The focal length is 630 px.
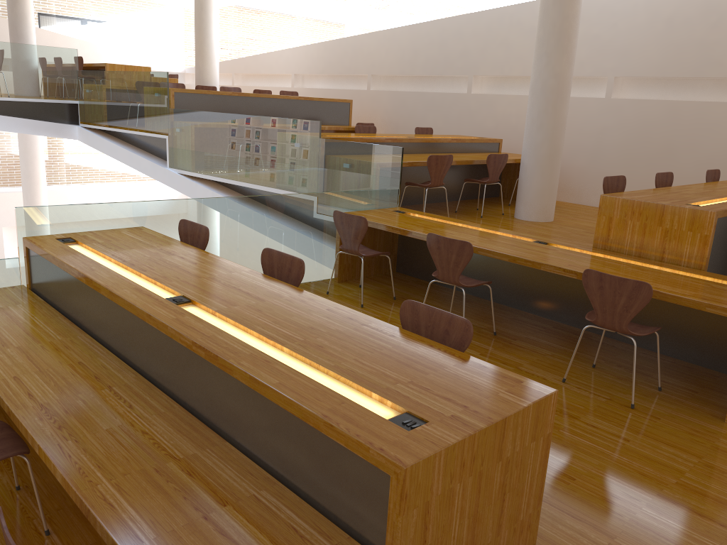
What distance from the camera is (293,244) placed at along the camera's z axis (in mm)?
5197

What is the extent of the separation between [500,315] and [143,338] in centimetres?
289

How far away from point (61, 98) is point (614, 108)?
7982 mm

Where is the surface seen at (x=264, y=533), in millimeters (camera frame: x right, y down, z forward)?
(-284, 749, 1807)

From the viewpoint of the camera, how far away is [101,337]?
3.11 metres

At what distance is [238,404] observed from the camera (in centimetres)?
221

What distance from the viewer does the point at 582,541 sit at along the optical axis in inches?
90.7

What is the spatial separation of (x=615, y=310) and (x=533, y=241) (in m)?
1.30

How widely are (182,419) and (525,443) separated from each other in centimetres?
127

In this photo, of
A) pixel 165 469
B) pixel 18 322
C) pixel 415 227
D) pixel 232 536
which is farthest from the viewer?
pixel 415 227

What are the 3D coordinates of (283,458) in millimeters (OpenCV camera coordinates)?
(-259, 603, 2045)

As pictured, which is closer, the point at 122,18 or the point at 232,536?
the point at 232,536

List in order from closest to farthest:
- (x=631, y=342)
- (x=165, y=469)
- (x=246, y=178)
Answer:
(x=165, y=469)
(x=631, y=342)
(x=246, y=178)

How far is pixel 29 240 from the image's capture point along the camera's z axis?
3.76 metres

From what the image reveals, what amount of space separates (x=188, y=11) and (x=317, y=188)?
35.9 feet

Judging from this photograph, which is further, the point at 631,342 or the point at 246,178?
the point at 246,178

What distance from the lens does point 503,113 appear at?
9108 mm

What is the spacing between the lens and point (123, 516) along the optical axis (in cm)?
184

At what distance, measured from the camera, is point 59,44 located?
13.5 m

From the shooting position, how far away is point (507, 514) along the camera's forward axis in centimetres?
207

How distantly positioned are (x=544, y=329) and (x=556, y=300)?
11.7 inches

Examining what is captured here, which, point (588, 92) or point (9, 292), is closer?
point (9, 292)

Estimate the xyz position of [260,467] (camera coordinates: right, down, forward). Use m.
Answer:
(-0.35, 0.66, 2.13)
